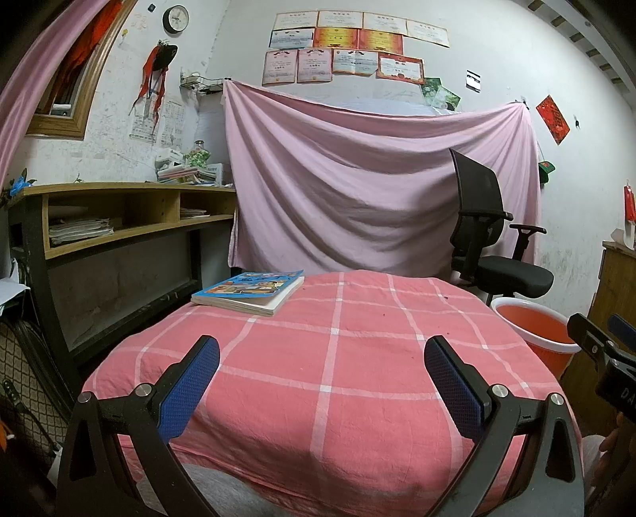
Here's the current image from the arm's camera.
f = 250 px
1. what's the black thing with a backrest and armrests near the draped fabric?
an office chair
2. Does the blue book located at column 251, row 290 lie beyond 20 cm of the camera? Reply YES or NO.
YES
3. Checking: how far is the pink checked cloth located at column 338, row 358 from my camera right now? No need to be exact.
24 cm
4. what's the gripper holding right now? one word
nothing
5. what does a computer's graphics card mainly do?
renders images for the display
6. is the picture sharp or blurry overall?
mostly sharp
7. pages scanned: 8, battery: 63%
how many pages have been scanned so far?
8 pages have been scanned so far.
